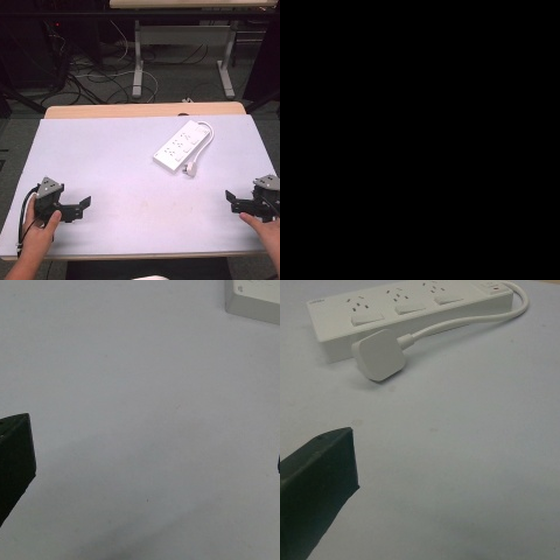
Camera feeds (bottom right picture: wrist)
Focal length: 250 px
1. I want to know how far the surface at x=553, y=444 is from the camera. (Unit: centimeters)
16.9 centimeters
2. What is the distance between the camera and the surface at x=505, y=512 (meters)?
0.143 meters
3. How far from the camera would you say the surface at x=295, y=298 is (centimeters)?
35.6 centimeters
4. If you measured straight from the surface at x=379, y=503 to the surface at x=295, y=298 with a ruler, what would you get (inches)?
12.7 inches
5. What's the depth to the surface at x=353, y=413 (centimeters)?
20.7 centimeters
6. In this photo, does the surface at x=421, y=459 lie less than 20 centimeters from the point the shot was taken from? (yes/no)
yes
